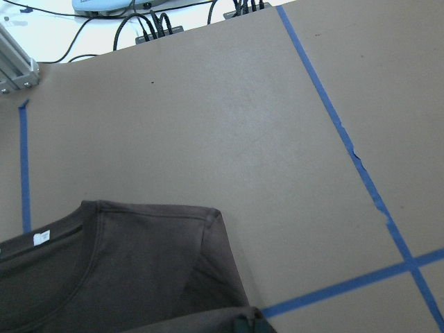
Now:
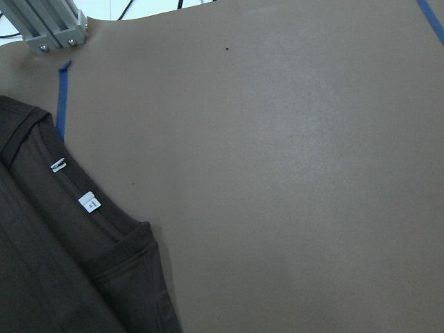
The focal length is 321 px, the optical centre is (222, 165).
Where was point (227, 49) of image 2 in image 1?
[152, 82]
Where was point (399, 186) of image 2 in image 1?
[275, 175]
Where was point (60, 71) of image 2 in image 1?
[20, 108]
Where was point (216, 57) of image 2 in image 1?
[145, 90]
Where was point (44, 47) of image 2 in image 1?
[5, 90]
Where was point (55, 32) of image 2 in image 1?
[13, 78]
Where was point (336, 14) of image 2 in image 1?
[234, 50]
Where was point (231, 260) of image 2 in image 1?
[161, 239]
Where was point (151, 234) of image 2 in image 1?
[102, 227]
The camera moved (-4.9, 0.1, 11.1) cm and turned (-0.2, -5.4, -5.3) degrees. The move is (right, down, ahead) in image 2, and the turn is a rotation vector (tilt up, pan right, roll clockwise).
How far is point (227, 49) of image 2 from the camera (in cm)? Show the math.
Same point in image 1: (152, 82)
Lens distortion: small
With the camera's turn undone = (152, 82) rotated by (0.2, 5.4, 5.3) degrees = (191, 77)
Disparity in x = 191 - 227 = -36 px
Pixels from centre = 191 - 222 = -31 px
Depth = (focal length * move right - pixels from centre * move ahead) / disparity = (321 * (-4.9) - (-31) * 11.1) / (-36) = (-1572.9 - (-344.1)) / (-36) = -1228.8 / (-36) = 34.1 cm
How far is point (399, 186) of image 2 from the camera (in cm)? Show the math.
Same point in image 1: (275, 175)
Lens distortion: small
With the camera's turn undone = (275, 175) rotated by (0.2, 5.4, 5.3) degrees = (305, 180)
Disparity in x = 305 - 399 = -94 px
Pixels from centre = 305 - 222 = 83 px
Depth = (focal length * move right - pixels from centre * move ahead) / disparity = (321 * (-4.9) - 83 * 11.1) / (-94) = (-1572.9 - 921.3) / (-94) = -2494.2 / (-94) = 26.5 cm
